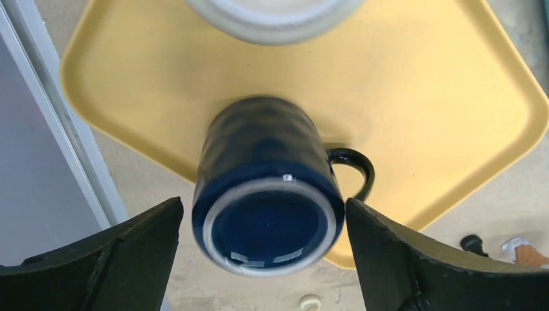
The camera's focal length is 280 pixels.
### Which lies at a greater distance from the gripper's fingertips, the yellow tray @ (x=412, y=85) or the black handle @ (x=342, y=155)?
the yellow tray

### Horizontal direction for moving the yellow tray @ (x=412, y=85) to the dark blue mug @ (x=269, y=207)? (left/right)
left

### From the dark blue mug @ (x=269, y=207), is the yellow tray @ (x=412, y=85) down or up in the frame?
up

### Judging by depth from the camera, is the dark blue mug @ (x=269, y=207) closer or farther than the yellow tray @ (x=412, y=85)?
closer

